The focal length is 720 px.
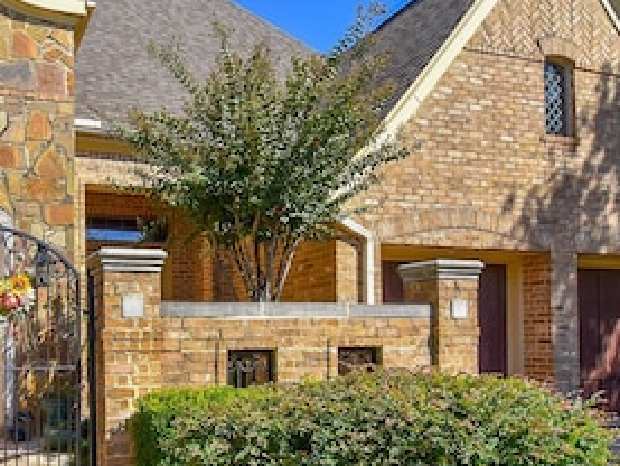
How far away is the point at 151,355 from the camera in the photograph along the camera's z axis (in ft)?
18.8

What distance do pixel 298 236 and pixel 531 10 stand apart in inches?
281

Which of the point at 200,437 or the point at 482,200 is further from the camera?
the point at 482,200

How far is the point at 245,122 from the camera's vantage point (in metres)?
7.93

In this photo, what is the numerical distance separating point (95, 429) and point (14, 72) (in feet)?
18.9

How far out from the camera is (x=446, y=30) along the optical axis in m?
12.7

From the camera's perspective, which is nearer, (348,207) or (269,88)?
(269,88)

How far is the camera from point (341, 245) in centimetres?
1111

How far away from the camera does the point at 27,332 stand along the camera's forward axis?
29.2ft

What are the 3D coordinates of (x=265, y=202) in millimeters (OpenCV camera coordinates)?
(-524, -317, 8068)

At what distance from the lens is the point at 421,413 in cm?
460

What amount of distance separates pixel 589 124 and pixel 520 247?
271 cm

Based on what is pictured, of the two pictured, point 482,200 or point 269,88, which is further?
point 482,200

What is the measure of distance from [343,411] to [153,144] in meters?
4.74

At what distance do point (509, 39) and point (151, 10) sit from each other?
6.65m

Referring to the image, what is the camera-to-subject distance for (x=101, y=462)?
18.5ft

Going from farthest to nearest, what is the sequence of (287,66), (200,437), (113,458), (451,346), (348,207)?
(287,66)
(348,207)
(451,346)
(113,458)
(200,437)

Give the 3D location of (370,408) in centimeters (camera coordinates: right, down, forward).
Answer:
(36, 111, 460)

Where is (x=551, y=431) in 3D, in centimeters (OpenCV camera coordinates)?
(150, 128, 488)

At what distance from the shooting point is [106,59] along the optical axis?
12.3m

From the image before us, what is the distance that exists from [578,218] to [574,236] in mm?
334

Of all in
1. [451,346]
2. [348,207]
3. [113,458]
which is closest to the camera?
[113,458]

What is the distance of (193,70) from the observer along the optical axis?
1313 cm
